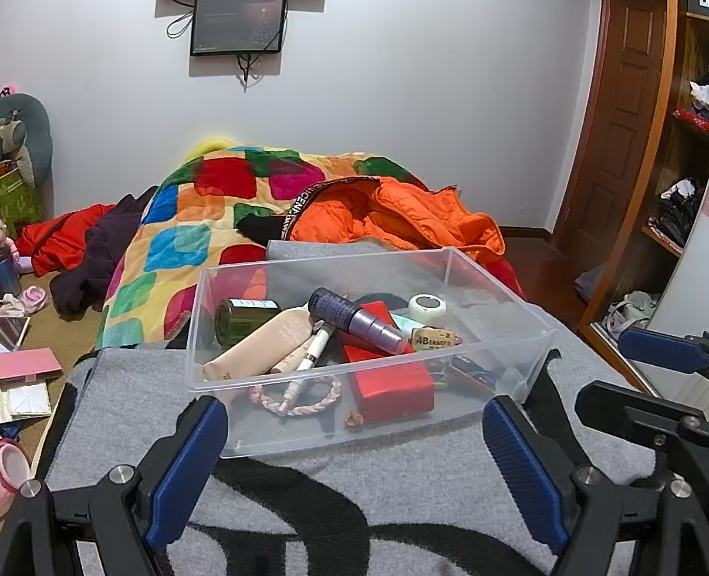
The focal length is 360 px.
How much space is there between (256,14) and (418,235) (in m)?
1.351

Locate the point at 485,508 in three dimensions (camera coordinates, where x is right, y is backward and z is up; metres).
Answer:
(0.083, -0.187, -0.139)

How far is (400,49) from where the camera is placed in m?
1.484

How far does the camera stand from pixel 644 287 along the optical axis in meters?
1.304

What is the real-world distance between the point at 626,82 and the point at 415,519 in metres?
2.437

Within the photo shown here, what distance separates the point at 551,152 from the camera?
80.54 inches

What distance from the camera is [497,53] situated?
157.7 centimetres

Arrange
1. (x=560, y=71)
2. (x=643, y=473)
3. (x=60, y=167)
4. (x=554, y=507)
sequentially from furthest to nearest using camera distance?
(x=560, y=71) > (x=60, y=167) > (x=643, y=473) > (x=554, y=507)

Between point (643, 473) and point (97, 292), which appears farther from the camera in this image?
point (97, 292)

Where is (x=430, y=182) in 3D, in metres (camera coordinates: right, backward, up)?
(0.433, -1.973, 0.603)

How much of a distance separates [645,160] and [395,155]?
124.4 centimetres

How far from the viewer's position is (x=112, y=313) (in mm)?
497

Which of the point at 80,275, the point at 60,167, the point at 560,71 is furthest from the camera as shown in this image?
the point at 560,71

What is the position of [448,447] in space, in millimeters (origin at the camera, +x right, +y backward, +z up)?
(67, -235, -114)

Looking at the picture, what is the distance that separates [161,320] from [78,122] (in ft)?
4.981

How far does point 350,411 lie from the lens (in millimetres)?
218

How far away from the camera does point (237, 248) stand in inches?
25.00

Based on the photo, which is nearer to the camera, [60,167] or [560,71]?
[60,167]

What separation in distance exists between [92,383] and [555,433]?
39.4cm

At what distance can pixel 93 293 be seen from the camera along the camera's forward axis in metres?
0.689

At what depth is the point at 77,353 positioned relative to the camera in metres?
0.581

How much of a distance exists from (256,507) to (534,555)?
0.173 m

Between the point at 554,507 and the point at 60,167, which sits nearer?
the point at 554,507
